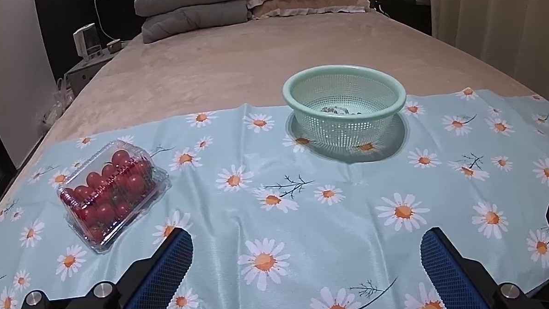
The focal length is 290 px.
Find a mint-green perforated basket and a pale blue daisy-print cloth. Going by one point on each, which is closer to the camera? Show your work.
Mint-green perforated basket: at (343, 107), depth ≈ 56.5 cm
Pale blue daisy-print cloth: at (307, 301), depth ≈ 26.6 cm
Comparison: 26.6 < 56.5
Closer: pale blue daisy-print cloth
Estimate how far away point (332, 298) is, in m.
0.266
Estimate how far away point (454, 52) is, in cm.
90.5
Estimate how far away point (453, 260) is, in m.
0.086
